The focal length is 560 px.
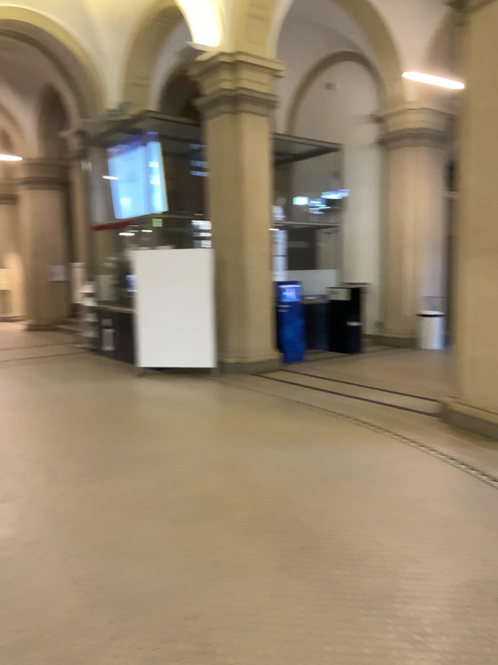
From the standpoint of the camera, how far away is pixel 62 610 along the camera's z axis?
262cm

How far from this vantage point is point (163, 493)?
3951mm

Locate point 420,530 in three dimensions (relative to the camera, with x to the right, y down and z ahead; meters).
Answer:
(1.04, 1.23, 3.35)

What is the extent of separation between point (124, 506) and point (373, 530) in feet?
5.39

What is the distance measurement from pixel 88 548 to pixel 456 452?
10.0 feet

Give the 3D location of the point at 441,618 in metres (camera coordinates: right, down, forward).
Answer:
(0.87, 1.32, 2.51)

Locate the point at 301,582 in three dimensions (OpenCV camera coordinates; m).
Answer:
(0.27, 1.30, 2.82)

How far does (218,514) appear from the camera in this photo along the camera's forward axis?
3.61 m

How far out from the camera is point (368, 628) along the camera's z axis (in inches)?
96.5

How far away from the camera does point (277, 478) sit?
420cm

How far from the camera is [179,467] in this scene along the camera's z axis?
443 centimetres

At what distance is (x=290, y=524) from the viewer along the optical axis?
3449 millimetres

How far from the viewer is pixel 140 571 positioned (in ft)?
9.65

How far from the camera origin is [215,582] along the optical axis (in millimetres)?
2832
